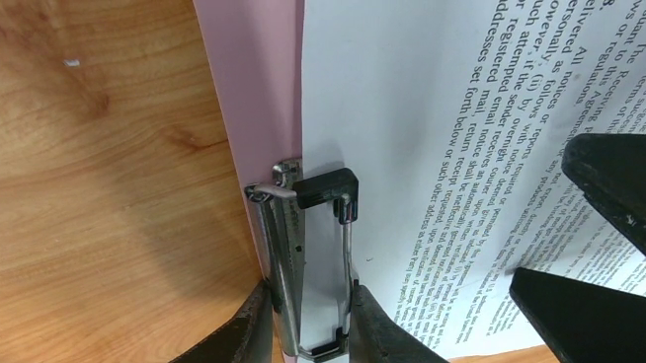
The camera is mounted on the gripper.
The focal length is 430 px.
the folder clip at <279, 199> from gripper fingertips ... 50 millimeters
